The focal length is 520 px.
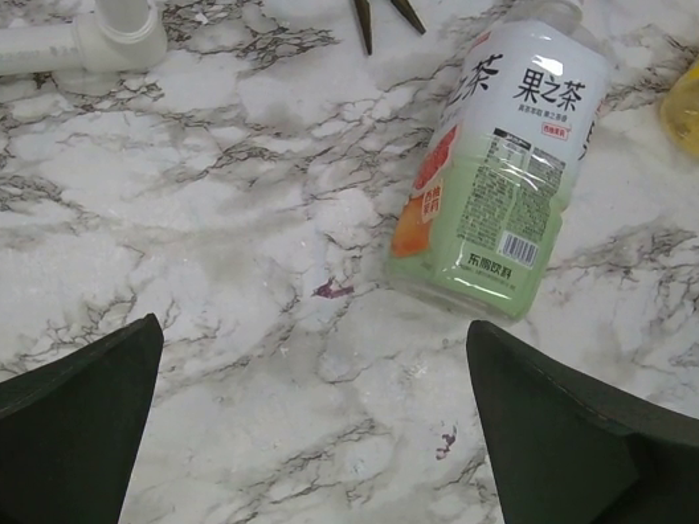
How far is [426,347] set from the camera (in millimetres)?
362

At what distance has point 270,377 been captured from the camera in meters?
0.341

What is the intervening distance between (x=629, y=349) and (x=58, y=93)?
1.430 feet

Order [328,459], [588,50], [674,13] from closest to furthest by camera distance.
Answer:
[588,50], [328,459], [674,13]

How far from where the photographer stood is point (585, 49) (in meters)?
0.310

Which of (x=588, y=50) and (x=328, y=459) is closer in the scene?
(x=588, y=50)

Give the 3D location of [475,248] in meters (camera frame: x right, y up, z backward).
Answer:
(0.069, 0.008, -0.286)

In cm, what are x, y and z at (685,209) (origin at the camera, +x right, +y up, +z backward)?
(26.0, 4.0, -40.5)

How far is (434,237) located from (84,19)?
0.237 metres

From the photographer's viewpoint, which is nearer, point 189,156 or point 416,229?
point 416,229

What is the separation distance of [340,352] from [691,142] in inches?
12.07

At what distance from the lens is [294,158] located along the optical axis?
348 mm

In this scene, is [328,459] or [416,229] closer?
[416,229]

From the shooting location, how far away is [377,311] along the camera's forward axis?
35.6cm

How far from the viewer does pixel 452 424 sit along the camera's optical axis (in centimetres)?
36.4

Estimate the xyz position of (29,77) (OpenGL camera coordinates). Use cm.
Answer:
(-20.1, 11.6, -31.8)

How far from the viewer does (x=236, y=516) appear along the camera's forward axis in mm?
335

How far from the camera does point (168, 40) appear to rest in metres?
0.335

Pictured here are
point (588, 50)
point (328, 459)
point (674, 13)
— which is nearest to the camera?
point (588, 50)

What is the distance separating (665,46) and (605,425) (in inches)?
16.90

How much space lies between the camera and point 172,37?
336 mm

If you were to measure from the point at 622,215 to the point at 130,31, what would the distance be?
0.357 m

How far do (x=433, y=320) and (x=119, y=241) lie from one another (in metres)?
0.215
